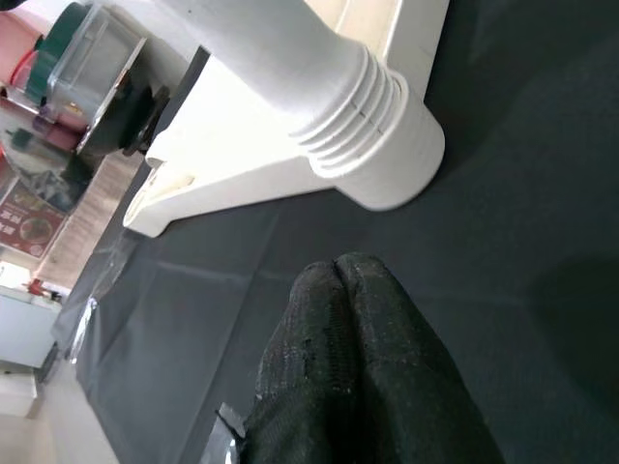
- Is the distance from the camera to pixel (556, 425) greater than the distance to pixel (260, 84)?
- no
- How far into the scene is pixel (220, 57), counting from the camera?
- Looks like 137 millimeters.
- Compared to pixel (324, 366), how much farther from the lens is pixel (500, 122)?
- That's about 112 millimeters.
